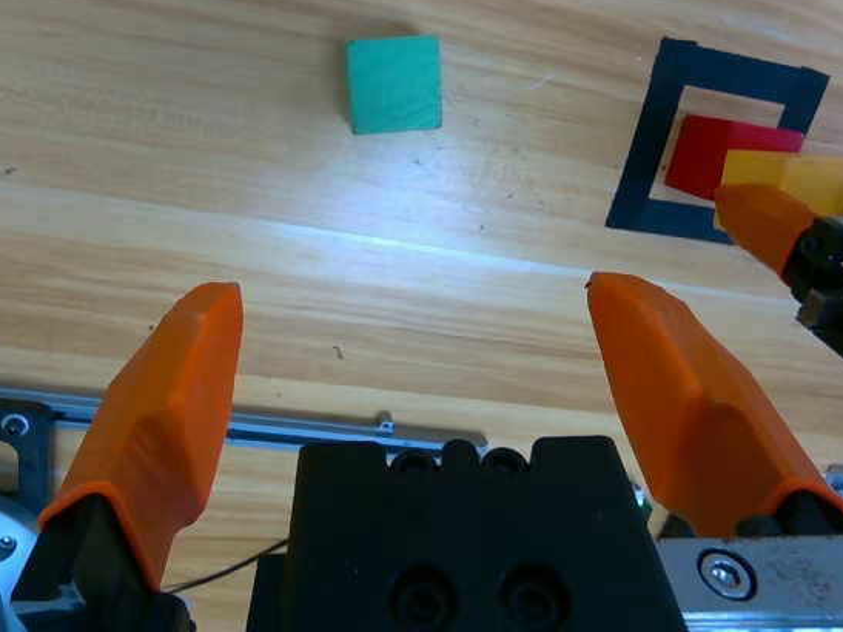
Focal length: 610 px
Q1. Jaw opening for the teal-green cube near column 396, row 84, in centimeters? Return JSON.
A1. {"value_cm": 4.1}

Q2. I need the actual distance from the red cube near column 722, row 148 to the yellow cube near column 802, row 179, not the on-screen one. In centimeters, please. Return JSON.
A2. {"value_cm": 4.5}

Q3. Based on this photo, what's the distance between the teal-green cube near column 396, row 84 and the black tape square near column 652, row 141, in centimeters? Return JSON.
A3. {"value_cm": 15.6}

Q4. the depth at the teal-green cube near column 396, row 84, in centimeters? Return JSON.
A4. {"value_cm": 26.5}

